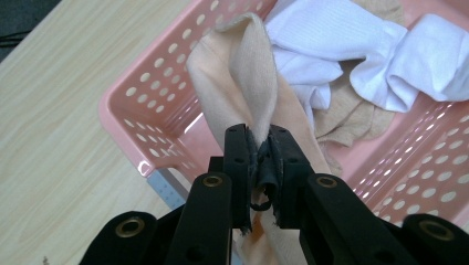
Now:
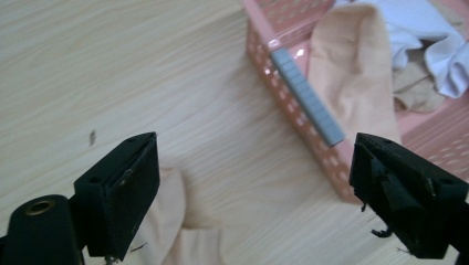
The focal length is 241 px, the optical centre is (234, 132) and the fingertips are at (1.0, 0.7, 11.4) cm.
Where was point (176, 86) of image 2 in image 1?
[107, 187]
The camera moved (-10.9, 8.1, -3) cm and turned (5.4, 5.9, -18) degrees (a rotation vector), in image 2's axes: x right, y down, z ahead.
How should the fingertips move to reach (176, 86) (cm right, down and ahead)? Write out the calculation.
Match in image 1: (107, 187)
Lens distortion: small
With the camera's turn undone = (107, 187) rotated by (-5.4, -5.9, 18) degrees = (55, 165)
Shift in x = 55 - 176 = -121 px
Pixels from centre = 55 - 234 = -179 px
Depth = (focal length · move right - pixels from centre · move ahead) / shift = (241 · (-10.9) - (-179) · (-3)) / (-121) = (-2626.9 - 537) / (-121) = -3163.9 / (-121) = 26.1 cm
Right of the camera = (x - centre x) · depth / focal length = (176 - 234) · 26.1 / 241 = -6.3 cm
Down from the camera = (y - centre y) · depth / focal length = (86 - 132) · 26.1 / 241 = -5.0 cm
From the fingertips = (right, down, depth) - fingertips = (-6.3, -5.0, 26.1) - (1.0, 0.7, 11.4) = (-7.3, -5.7, 14.7) cm
Between the fingers? no
